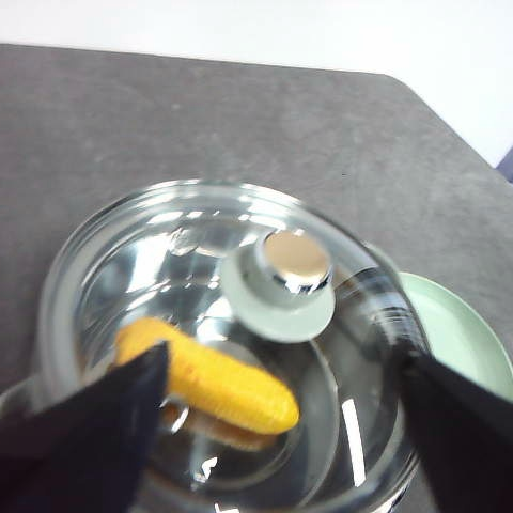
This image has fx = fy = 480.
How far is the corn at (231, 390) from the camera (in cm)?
30.6
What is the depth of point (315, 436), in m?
0.35
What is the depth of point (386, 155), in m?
0.81
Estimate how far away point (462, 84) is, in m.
1.19
